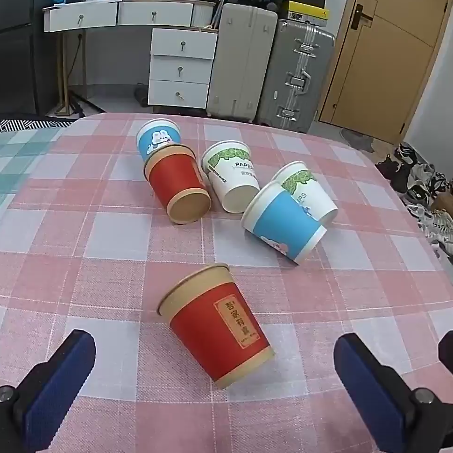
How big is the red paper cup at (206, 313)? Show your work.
Real size: about 8.5 cm
Endpoints: (186, 277), (243, 376)
Size in the image = sqrt((243 - 186)^2 + (376 - 277)^2) = 114 px
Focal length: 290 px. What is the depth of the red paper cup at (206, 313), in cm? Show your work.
Distance = focal length * real size / size in the image = 290 * 8.5 / 114 = 21.6 cm
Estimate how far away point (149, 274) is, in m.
0.30
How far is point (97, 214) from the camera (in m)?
0.35
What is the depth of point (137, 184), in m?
0.40
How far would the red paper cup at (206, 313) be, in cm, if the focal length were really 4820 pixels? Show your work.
Distance = focal length * real size / size in the image = 4820 * 8.5 / 114 = 359.4 cm
